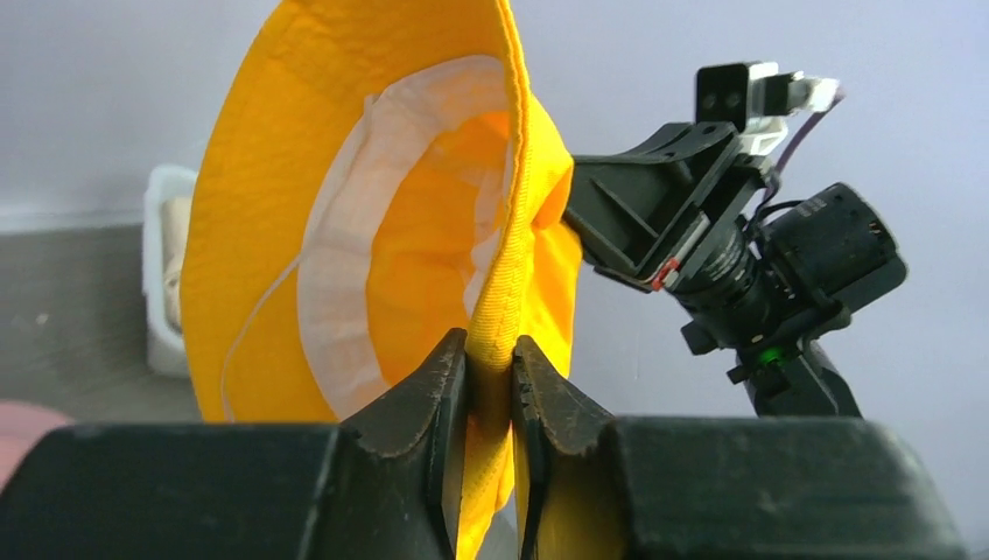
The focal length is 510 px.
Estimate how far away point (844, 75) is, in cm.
57.8
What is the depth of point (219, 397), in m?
0.206
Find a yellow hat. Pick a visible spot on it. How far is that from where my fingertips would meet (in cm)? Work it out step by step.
Where the fingertips would meet: at (485, 343), depth: about 14.9 cm
Yellow hat: at (379, 236), depth: about 20.6 cm
Forward = object depth - fingertip depth = 20.6 - 14.9 = 5.7 cm
Right of the fingertips: about -4.4 cm
Down from the fingertips: about -3.7 cm
Distance = sqrt(forward^2 + right^2 + down^2) = sqrt(5.7^2 + (-4.4)^2 + (-3.7)^2) = 8.1 cm
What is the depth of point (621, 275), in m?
0.268
